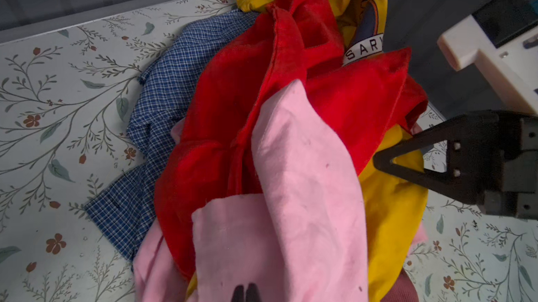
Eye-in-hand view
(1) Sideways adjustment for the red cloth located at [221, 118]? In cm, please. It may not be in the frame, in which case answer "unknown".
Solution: left by 2.0 centimetres
